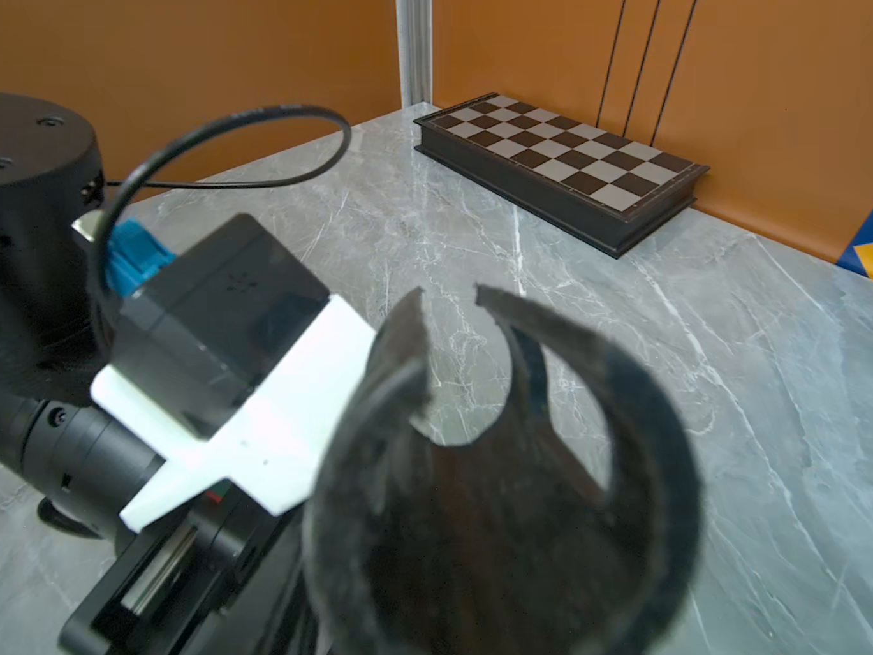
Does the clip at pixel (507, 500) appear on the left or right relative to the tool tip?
right
